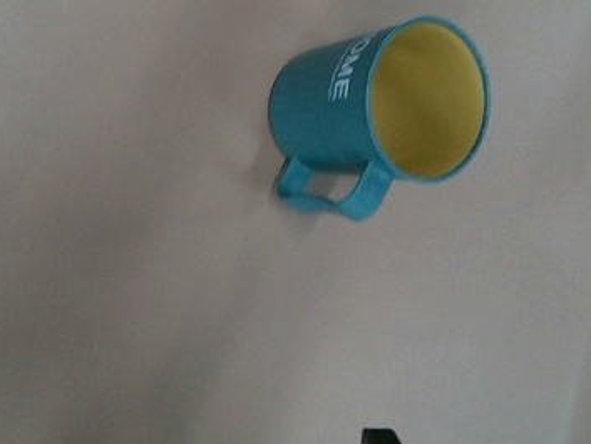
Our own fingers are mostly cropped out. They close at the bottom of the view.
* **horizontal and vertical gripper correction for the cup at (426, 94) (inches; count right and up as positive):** [5, 4]
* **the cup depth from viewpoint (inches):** 14
